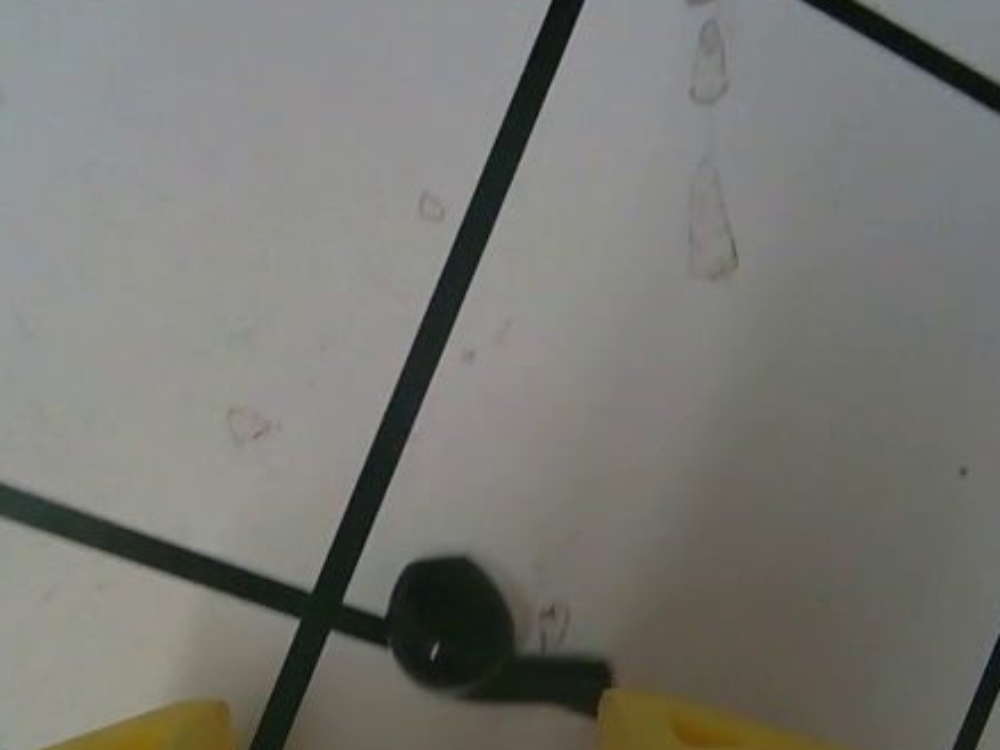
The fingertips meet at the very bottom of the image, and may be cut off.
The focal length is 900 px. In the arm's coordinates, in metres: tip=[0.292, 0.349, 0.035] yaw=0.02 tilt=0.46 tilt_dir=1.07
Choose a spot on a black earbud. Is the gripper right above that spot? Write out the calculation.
Black earbud: pixel (455, 635)
Spot straight below the gripper: (368, 671)
Error right in the picture ≈ 0.010 m
Error up in the picture ≈ 0.005 m
Picture right, in the arm's axes = (cos(yaw), sin(yaw)) = (cos(0.02), sin(0.02)) = (1.000, 0.020)
Picture up, in the arm's axes = (-sin(yaw), cos(yaw)) = (-0.020, 1.000)
Move = error right · picture right + error up · picture up = 0.010 · (1.000, 0.020) + 0.005 · (-0.020, 1.000) = (0.010, 0.005) m
Target = tip + move = (0.292, 0.349) + (0.010, 0.005) = (0.302, 0.354) m
Length of the move = √(0.010² + 0.005²) = 0.011 m
Lined up (within 0.02 m)? 0.011 < 0.02, so yes
